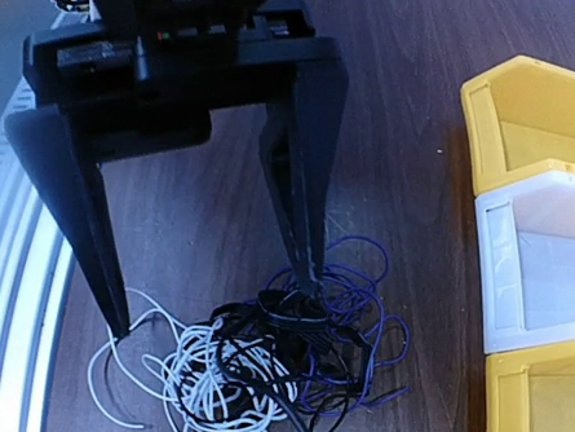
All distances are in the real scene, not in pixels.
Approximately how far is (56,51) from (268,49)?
71 mm

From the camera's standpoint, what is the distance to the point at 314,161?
0.466 ft

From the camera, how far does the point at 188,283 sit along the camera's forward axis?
0.991 ft

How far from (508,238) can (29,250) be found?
1.180 ft

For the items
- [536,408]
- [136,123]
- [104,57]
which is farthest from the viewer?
[536,408]

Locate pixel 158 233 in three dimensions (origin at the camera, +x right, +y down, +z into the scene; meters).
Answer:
(-0.097, 0.013, 0.319)

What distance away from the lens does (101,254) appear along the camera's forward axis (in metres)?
0.13

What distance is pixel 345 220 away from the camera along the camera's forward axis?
33.1 cm

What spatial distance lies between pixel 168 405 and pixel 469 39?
47.3 centimetres

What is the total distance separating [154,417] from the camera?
25.8 cm

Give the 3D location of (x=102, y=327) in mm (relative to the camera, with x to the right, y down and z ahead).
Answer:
(-131, 77, 284)

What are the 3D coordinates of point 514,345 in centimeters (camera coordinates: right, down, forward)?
(14.4, 8.2, 24.4)

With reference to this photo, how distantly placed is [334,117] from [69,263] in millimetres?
252

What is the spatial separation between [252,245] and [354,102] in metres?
0.17

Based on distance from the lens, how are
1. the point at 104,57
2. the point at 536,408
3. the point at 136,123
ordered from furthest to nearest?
the point at 536,408 → the point at 136,123 → the point at 104,57

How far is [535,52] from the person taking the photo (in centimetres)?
45.2

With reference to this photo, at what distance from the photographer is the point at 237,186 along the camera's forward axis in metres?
0.34

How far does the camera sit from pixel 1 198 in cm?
32.4

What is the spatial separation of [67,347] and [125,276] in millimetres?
68

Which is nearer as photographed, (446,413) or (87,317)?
(446,413)

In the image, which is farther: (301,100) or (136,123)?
(136,123)

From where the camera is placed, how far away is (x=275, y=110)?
163mm
